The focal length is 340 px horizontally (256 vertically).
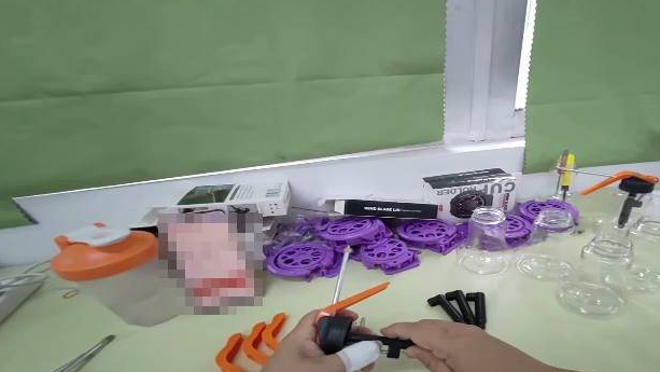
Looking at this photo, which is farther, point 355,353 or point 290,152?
point 290,152

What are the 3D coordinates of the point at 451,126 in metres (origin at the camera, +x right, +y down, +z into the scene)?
(0.229, -0.151, 0.642)

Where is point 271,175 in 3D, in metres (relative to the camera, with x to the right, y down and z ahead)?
(-0.089, -0.019, 0.602)

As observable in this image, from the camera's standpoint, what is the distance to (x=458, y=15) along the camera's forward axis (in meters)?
0.544

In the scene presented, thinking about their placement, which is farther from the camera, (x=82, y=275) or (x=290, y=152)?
(x=290, y=152)

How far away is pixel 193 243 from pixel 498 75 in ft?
1.946

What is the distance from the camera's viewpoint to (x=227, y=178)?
23.09 inches

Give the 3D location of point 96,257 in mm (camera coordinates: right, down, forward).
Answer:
(-236, 101, 412)

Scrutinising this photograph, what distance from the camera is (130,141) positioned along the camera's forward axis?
566 mm

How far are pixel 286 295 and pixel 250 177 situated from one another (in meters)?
0.253

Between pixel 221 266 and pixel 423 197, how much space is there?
35.3 cm

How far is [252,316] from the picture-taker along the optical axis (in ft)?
1.419

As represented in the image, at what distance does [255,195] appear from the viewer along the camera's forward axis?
0.544m

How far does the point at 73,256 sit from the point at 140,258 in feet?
0.186

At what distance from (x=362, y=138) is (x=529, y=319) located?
438mm

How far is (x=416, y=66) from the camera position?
535 millimetres

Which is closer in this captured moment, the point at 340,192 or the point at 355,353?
the point at 355,353

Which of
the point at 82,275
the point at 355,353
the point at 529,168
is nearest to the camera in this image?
the point at 355,353

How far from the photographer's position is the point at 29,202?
637 millimetres

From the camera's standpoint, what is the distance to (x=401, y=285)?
433 millimetres

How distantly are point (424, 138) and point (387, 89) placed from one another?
0.120m

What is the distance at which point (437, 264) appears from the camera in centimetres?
47.4

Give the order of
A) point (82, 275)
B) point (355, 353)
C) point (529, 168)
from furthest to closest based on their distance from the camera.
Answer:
1. point (529, 168)
2. point (82, 275)
3. point (355, 353)
